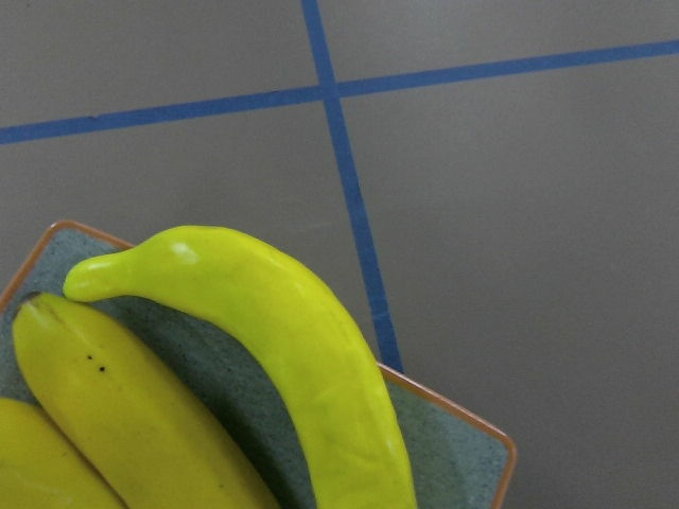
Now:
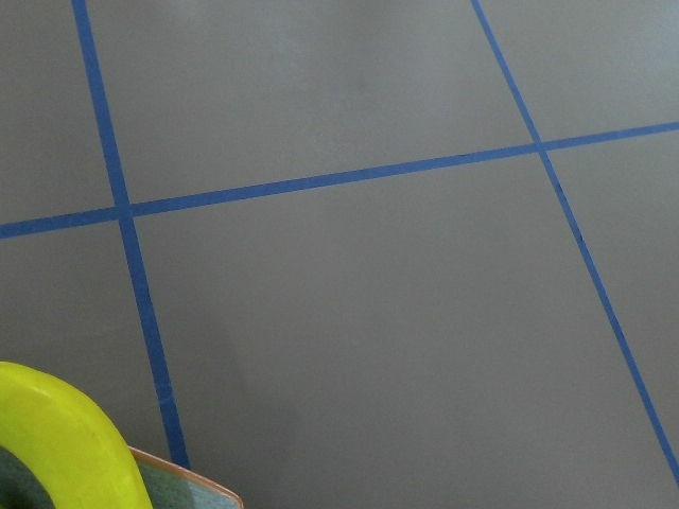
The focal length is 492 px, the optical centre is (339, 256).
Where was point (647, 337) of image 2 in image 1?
out of view
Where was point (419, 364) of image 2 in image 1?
[637, 298]
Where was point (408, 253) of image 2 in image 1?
[619, 163]
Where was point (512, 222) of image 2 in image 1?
out of view
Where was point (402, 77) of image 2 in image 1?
out of view
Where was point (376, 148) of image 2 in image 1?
[574, 36]
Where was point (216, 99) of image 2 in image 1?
out of view
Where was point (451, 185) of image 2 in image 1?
[670, 82]
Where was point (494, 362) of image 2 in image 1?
out of view
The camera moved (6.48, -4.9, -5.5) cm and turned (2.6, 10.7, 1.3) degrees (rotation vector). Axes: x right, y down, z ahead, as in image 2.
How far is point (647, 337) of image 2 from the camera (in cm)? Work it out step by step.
Same point in image 1: out of view, so can't triangulate
Estimated depth ≈ 48.0 cm
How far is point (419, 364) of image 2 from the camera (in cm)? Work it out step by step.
Same point in image 1: (637, 298)
Lens distortion: small
With the camera's turn undone = (637, 298) rotated by (-2.6, -10.7, -1.3) degrees = (525, 311)
Shift in x = 525 - 419 = 106 px
Pixels from centre = 525 - 339 = 186 px
Depth = (focal length × move right - pixels from centre × move ahead) / shift = (492 × 6.48 - 186 × (-5.5)) / 106 = (3188.16 - (-1023)) / 106 = 4211.16 / 106 = 39.7 cm
